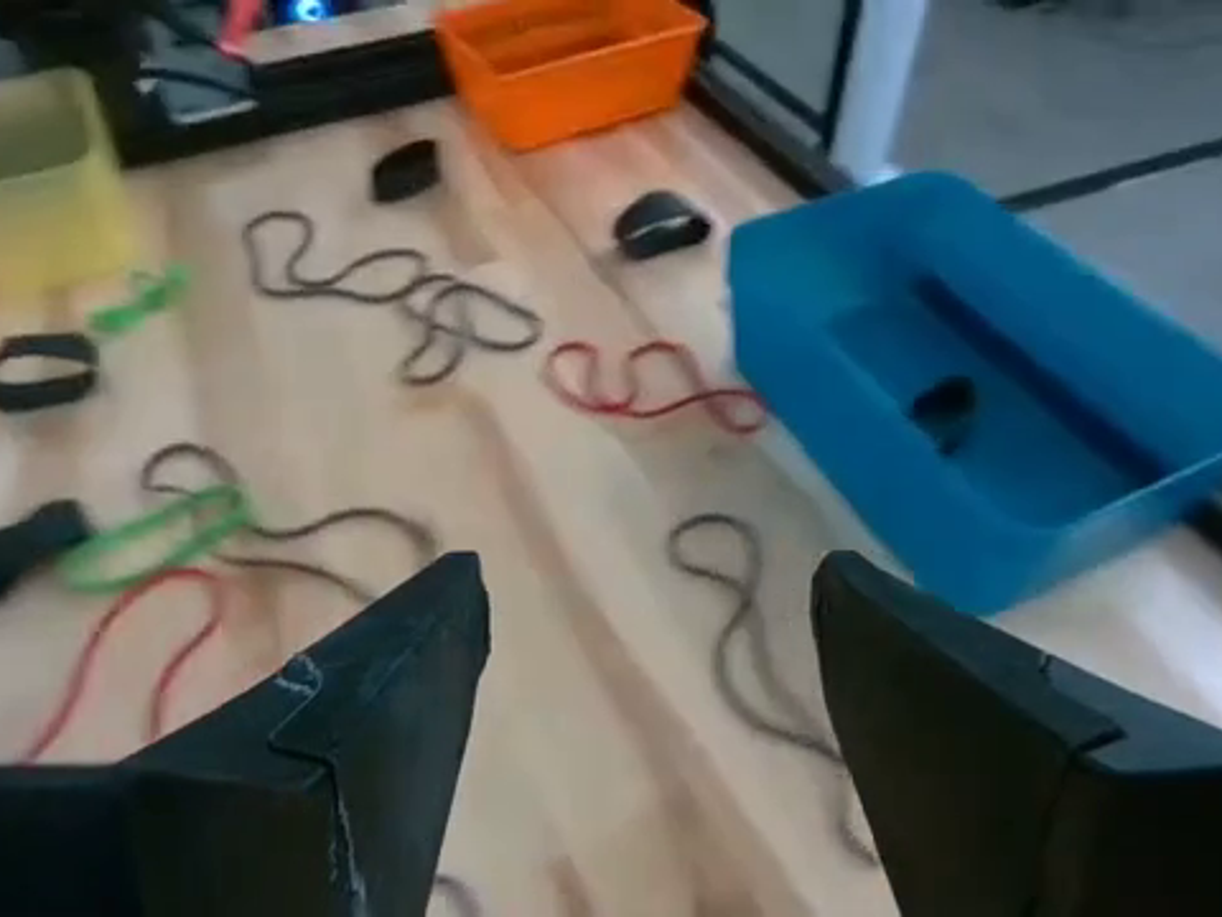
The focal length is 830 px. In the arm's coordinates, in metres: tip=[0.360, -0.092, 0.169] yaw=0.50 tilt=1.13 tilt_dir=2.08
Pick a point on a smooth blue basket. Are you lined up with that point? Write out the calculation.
Smooth blue basket: at (902, 291)
Where the gripper would land, going straight down: below the image
Error right in the image: about 0.146 m
Error up in the image: about 0.287 m
Image right, in the arm's axes = (cos(yaw), sin(yaw)) = (cos(0.50), sin(0.50)) = (0.878, 0.479)
Image up, in the arm's axes = (-sin(yaw), cos(yaw)) = (-0.479, 0.878)
Move = error right * image right + error up * image up = 0.146 * (0.878, 0.479) + 0.287 * (-0.479, 0.878) = (-0.009, 0.322) m
New position = tip + move = (0.360, -0.092) + (-0.009, 0.322) = (0.351, 0.230) m
Length of the move = sqrt((-0.009)^2 + 0.322^2) = 0.322 m
Lined up (within 0.02 m)? 0.322 >= 0.02, so no
